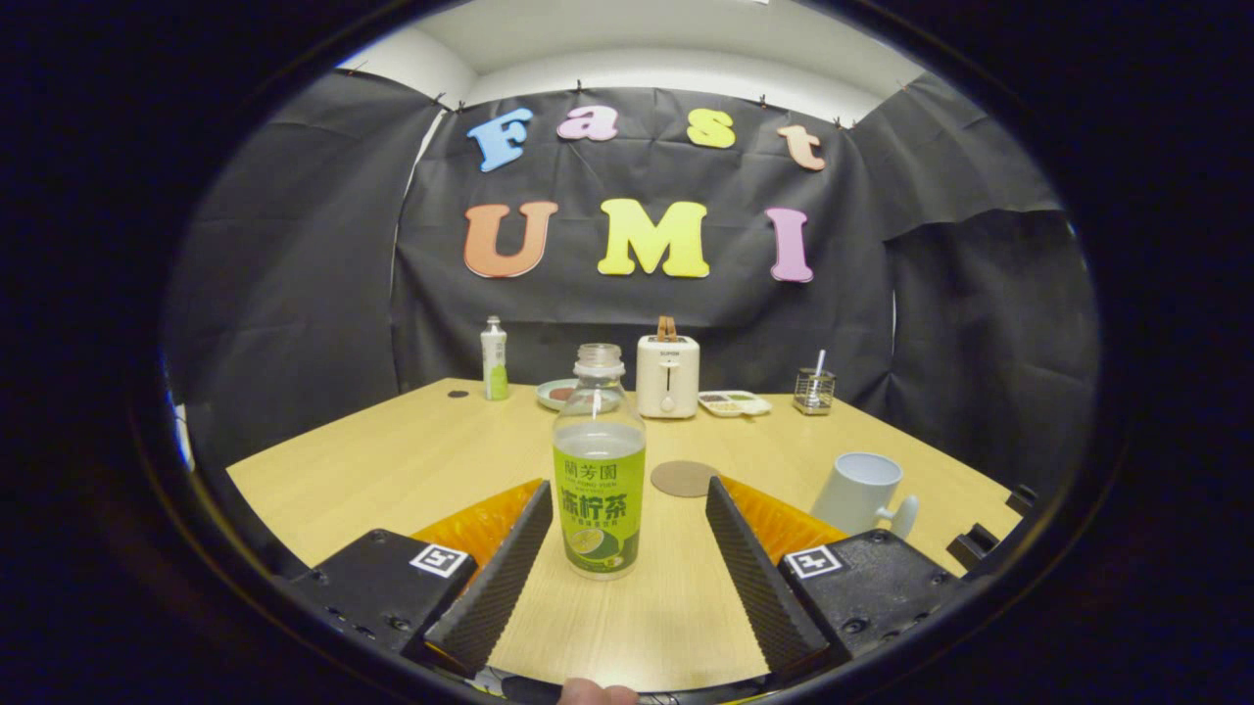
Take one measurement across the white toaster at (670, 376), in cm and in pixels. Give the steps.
Real size: about 12.2 cm
Endpoints: (636, 375), (698, 377)
Apparent size = sqrt((698 - 636)^2 + (377 - 375)^2) = 62 px
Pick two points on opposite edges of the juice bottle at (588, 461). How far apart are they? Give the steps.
Real size: about 5.1 cm
Endpoints: (554, 461), (644, 461)
Apparent size = 644 - 554 = 90 px
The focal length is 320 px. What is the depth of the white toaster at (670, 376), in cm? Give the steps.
Depth = focal length * real size / apparent size = 320 * 12.2 / 62 = 63.0 cm
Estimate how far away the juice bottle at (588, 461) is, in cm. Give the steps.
Depth = focal length * real size / apparent size = 320 * 5.1 / 90 = 18.1 cm
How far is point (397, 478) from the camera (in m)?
0.273
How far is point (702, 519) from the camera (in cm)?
27.7
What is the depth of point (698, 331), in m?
0.926
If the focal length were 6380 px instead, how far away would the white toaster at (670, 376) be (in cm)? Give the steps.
Depth = focal length * real size / apparent size = 6380 * 12.2 / 62 = 1255.4 cm
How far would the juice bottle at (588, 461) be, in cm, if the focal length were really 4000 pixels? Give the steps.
Depth = focal length * real size / apparent size = 4000 * 5.1 / 90 = 226.7 cm
